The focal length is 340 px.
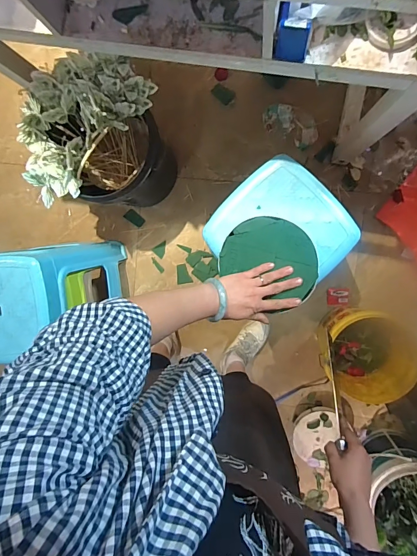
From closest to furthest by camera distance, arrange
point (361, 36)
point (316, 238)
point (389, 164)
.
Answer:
point (361, 36) → point (316, 238) → point (389, 164)

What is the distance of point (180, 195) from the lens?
121.3cm

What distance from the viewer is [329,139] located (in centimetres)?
111.2

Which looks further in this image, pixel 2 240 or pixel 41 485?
pixel 2 240

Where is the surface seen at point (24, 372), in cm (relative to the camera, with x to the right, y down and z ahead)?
(-13.8, 7.1, 25.6)

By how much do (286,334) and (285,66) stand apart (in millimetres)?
870

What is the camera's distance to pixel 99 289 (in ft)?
4.026

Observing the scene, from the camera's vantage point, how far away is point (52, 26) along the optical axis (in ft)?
1.935

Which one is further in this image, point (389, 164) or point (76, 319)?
point (389, 164)

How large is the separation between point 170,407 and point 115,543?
111 millimetres

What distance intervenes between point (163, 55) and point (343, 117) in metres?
0.686

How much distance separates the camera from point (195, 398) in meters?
0.291

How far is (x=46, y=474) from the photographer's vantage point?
0.190m

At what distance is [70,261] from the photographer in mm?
961

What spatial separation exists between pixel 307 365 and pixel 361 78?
3.031 feet

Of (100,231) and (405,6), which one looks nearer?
(405,6)

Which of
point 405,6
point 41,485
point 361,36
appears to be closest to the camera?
point 41,485

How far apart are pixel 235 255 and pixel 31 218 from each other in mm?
995

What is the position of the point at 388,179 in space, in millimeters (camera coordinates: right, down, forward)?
(584, -321, 1088)

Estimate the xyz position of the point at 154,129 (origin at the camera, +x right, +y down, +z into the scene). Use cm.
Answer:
(-14.0, -38.4, 87.6)

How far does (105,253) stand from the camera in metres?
1.146

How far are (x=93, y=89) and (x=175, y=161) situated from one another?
438 millimetres

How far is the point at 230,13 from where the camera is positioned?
0.564 m
